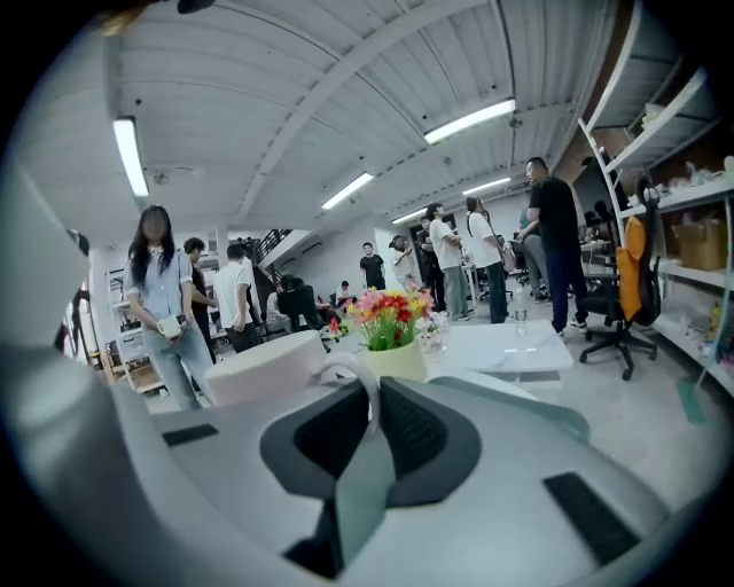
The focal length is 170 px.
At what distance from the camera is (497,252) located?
1786mm

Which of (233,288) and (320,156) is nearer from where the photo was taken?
(233,288)

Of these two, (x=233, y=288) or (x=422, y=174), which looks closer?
(x=233, y=288)

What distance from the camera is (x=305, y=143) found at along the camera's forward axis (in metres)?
1.92

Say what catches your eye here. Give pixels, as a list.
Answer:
- cup [265, 365]

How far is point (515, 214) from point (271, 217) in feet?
22.79

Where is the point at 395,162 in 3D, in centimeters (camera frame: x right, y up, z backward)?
(46.6, 245.9, -283.3)

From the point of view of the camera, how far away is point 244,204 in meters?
2.71

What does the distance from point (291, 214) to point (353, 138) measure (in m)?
2.62

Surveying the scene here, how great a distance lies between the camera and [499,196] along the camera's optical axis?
435.2 cm

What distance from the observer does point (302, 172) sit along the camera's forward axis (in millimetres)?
2532

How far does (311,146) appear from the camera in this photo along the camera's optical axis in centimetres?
199.4

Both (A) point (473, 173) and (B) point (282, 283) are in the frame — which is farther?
(A) point (473, 173)

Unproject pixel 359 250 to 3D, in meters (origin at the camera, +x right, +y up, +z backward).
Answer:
(-0.335, 1.242, -5.166)

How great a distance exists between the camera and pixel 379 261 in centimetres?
388.0

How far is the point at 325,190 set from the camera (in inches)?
130.79

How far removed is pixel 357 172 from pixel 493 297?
3.15 m

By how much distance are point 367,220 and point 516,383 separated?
5.14m
